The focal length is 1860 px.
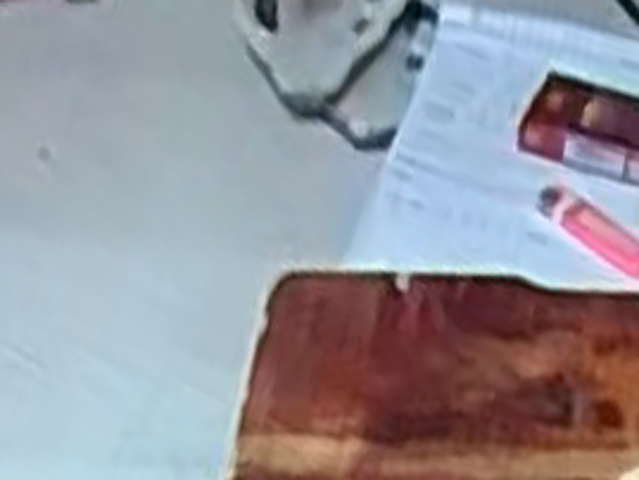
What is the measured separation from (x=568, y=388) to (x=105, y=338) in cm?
33.9

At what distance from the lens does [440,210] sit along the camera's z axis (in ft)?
3.640

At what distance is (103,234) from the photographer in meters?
1.129

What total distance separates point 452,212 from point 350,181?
66mm

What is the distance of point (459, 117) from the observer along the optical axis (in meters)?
1.119

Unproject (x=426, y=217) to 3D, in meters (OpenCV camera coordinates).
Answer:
(0.063, -0.013, 1.109)

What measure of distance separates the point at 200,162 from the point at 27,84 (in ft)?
0.526

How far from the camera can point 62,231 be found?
1.136 m

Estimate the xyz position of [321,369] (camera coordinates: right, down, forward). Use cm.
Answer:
(0.1, 5.6, 81.5)

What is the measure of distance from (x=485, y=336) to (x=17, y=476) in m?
0.277

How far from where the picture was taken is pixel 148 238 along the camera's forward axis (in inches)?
43.85

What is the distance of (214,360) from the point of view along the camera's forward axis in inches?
39.73

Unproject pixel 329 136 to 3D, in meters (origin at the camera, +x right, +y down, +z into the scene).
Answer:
(0.006, -0.063, 1.148)

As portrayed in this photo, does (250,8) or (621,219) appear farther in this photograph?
(250,8)

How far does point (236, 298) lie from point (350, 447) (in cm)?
27.2

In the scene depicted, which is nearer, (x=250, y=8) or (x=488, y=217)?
(x=488, y=217)

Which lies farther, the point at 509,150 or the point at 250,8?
the point at 250,8

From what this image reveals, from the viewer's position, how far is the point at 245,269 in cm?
106.9

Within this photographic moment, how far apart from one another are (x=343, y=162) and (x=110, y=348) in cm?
19.1

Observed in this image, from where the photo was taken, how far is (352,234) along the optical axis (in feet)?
3.667

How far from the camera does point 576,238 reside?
3.455 ft
